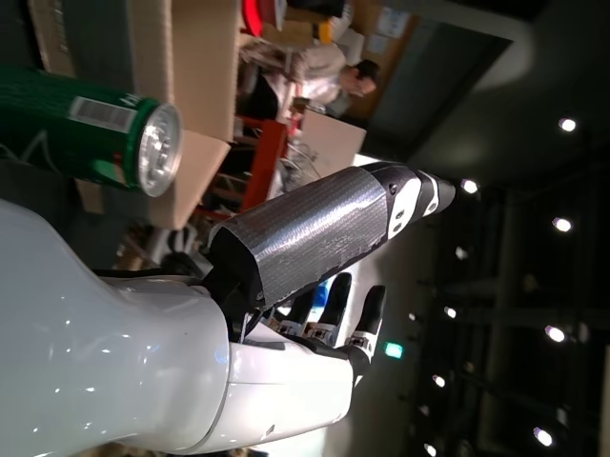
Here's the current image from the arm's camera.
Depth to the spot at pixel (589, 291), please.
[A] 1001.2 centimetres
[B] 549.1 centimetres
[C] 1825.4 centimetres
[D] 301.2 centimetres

[D] 301.2 centimetres

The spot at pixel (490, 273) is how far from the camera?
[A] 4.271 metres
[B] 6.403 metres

[A] 4.271 metres

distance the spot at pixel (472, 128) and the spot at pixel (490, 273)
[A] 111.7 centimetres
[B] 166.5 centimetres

[B] 166.5 centimetres

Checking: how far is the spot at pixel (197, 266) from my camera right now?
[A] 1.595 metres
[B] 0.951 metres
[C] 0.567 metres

[A] 1.595 metres

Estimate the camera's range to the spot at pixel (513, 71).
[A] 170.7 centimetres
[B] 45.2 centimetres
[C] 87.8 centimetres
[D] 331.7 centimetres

[D] 331.7 centimetres

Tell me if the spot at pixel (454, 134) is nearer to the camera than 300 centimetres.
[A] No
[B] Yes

[A] No

